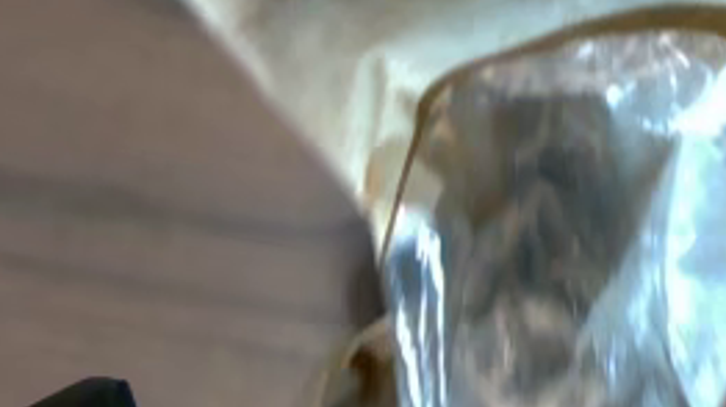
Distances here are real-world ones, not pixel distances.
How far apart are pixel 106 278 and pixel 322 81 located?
0.11 m

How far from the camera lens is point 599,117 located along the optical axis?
5.81 inches

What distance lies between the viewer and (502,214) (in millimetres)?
151

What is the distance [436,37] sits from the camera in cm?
13.9

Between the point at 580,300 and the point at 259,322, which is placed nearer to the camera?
the point at 580,300

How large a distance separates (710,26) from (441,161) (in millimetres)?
49

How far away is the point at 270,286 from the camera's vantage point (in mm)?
225

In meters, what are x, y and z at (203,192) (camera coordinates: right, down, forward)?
(-0.035, -0.003, 0.221)

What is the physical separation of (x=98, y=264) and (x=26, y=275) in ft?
0.07

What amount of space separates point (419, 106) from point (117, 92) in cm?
9.6

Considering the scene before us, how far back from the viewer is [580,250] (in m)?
0.15

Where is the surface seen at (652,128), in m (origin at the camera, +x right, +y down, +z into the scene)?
(0.049, -0.013, 0.148)

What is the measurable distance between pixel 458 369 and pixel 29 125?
128 mm

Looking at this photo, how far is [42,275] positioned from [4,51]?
5.6cm

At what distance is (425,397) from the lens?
0.16 m

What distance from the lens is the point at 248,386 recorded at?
0.781 ft

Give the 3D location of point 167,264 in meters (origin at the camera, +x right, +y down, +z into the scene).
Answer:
(-0.044, 0.014, 0.232)

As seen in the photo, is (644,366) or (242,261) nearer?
(644,366)

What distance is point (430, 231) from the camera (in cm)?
15.0

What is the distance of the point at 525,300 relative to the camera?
150mm

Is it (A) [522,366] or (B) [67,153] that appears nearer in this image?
(A) [522,366]
